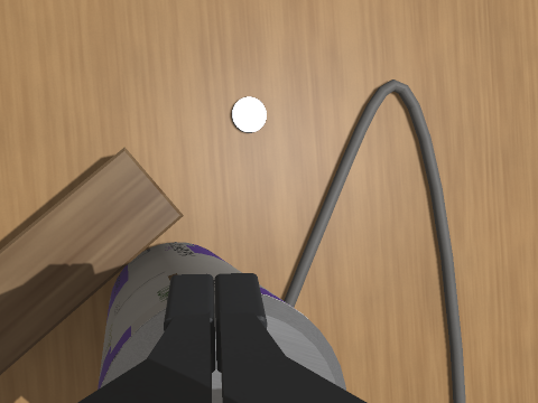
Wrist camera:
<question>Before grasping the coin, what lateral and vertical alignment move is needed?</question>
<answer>2.0 centimetres right, then 1.9 centimetres up.</answer>
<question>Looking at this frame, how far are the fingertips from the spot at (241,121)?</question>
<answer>~14.7 centimetres.</answer>
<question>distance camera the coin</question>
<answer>~23.3 centimetres.</answer>
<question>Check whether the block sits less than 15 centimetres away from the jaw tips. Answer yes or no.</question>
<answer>Yes.</answer>
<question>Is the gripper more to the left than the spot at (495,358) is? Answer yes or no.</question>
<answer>Yes.</answer>
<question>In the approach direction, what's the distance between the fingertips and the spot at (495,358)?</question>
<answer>~13.2 centimetres.</answer>
